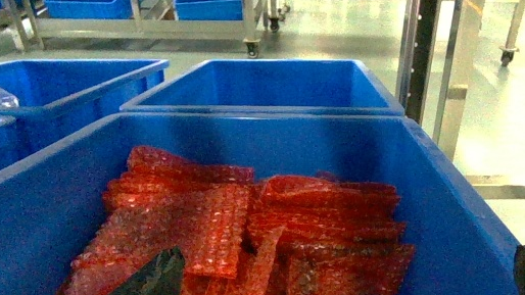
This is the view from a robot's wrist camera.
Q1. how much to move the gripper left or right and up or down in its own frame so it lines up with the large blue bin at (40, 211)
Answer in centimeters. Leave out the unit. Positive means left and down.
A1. (22.6, 11.9)

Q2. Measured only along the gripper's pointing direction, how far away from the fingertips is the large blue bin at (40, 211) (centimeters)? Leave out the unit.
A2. 18.5

